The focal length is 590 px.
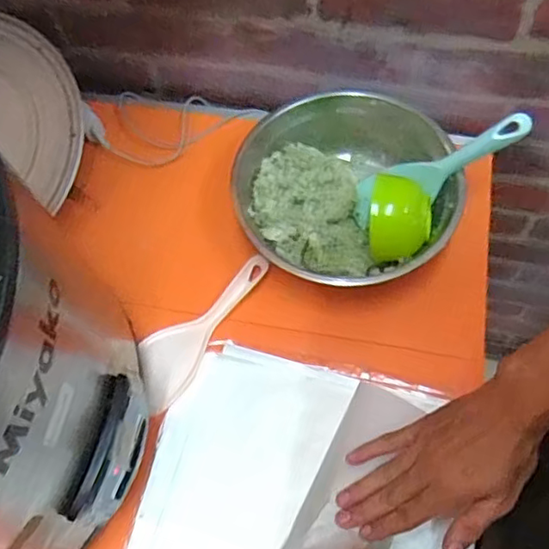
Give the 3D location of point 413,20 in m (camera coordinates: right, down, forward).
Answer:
(0.143, -0.261, 0.601)

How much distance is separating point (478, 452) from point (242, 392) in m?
0.23

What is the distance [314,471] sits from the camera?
0.55 m

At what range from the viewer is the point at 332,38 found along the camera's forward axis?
0.64 meters

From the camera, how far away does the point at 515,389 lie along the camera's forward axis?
44.5 cm

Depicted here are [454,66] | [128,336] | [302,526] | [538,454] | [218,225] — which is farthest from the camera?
[218,225]

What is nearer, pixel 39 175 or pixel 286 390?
pixel 286 390

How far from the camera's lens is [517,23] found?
0.58 meters

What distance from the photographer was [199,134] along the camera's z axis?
0.72m

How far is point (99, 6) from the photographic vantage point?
66.7 centimetres

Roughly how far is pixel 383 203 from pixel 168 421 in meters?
0.30

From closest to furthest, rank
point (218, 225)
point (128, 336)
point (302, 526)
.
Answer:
point (302, 526) → point (128, 336) → point (218, 225)

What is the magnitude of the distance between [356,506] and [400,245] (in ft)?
0.81

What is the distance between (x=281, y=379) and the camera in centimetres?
58.6

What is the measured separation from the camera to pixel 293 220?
0.61m

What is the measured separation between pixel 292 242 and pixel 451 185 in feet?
0.57

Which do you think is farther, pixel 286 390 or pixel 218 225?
pixel 218 225

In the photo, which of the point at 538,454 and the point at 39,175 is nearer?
the point at 538,454

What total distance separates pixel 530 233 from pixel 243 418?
1.853ft

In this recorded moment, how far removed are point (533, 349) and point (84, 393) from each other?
345 mm

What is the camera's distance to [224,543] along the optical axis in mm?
534

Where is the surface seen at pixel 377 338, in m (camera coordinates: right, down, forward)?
(0.105, 0.065, 0.598)

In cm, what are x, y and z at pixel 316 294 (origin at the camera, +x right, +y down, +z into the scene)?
(4.4, 2.1, 61.9)
